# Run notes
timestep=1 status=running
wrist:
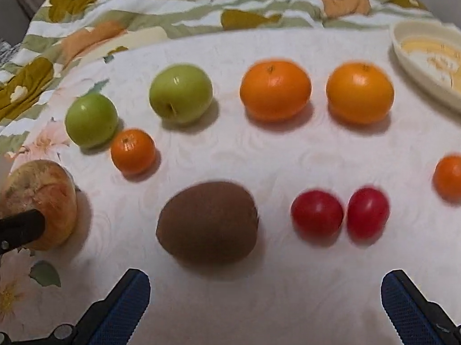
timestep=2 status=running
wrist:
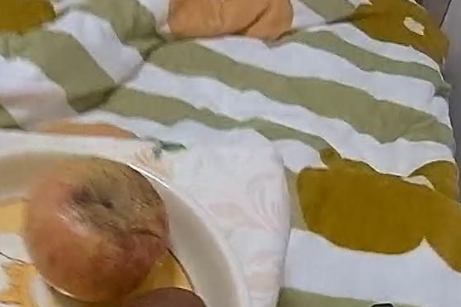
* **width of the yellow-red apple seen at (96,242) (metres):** 0.07
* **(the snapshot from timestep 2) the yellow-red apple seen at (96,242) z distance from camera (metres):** 0.22
